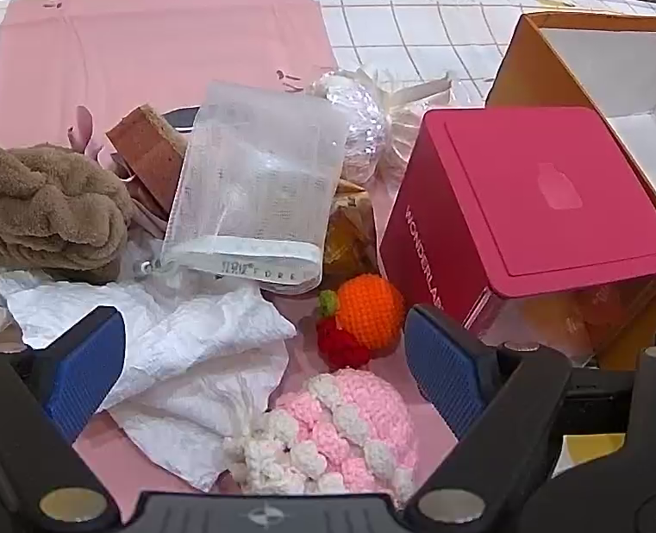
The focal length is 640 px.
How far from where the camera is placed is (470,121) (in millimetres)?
333

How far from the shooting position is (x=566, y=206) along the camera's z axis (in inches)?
12.14

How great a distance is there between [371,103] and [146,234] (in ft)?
0.580

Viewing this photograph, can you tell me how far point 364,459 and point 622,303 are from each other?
6.23 inches

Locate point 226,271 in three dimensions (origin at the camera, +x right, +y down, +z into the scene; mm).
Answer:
(-49, 3, 309)

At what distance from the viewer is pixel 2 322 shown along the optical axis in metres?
0.304

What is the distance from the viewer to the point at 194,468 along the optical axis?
1.043 ft

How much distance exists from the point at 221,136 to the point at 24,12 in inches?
12.48

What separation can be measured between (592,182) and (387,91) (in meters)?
0.162

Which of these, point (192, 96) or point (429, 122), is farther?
point (192, 96)

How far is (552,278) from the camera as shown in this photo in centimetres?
28.2

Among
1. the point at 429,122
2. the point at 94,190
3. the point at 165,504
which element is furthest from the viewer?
the point at 429,122

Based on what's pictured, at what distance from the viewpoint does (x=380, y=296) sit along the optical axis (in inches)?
13.89

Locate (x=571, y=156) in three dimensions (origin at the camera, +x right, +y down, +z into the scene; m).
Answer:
(0.134, -0.056, 0.330)

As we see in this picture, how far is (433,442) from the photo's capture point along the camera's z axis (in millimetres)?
355

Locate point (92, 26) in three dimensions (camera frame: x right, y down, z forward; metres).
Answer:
(-0.206, -0.207, 0.508)

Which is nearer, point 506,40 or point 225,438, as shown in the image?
point 225,438

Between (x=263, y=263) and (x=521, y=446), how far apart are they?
23.6 centimetres

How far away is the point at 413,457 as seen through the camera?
0.325 m

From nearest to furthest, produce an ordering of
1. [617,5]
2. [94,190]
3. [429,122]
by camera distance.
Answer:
[94,190] < [429,122] < [617,5]

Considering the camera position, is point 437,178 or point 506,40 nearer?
point 437,178

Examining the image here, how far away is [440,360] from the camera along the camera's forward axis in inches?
4.94

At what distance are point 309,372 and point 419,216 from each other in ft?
0.355
